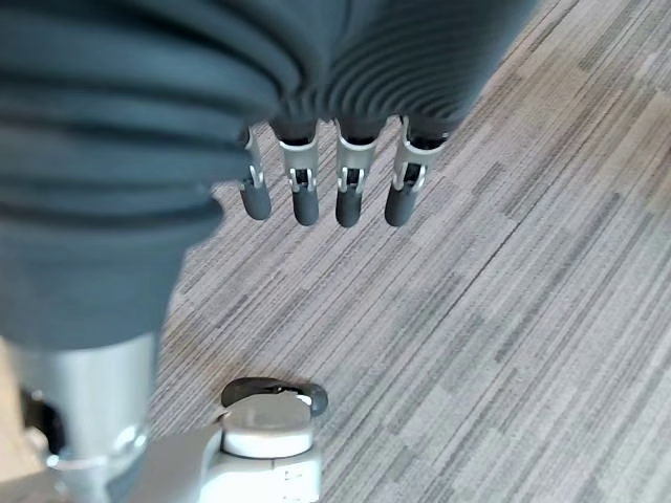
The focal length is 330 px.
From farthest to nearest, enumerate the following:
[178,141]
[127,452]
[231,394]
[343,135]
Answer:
[231,394] > [343,135] > [127,452] > [178,141]

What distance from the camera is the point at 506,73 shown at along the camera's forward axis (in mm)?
664

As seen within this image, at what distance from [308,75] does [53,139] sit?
48 millimetres

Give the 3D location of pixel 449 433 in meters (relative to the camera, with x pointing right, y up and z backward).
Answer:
(0.214, -0.273, -0.547)

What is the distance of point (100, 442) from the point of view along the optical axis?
7.7 centimetres

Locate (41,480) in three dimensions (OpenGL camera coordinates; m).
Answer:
(-0.140, -0.107, -0.165)

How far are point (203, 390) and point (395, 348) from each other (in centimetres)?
33.6

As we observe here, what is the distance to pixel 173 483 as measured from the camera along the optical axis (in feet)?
0.559

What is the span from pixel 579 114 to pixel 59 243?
2.757 ft

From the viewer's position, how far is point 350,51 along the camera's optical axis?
0.225 ft

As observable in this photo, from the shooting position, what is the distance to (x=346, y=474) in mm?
541

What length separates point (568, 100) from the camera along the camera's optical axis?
2.101 feet

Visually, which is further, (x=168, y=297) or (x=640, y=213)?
(x=640, y=213)

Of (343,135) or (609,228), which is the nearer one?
(343,135)

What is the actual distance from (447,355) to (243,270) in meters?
0.390

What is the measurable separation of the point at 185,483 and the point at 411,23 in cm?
21.0

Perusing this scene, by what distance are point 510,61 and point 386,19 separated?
802 mm

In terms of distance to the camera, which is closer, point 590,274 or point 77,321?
point 77,321

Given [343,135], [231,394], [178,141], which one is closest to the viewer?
[178,141]

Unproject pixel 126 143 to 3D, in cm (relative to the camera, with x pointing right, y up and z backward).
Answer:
(-3.1, 2.0, -5.3)

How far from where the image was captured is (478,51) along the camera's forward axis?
7.2 cm

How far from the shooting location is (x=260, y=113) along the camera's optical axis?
2.59 inches

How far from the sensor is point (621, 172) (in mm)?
604
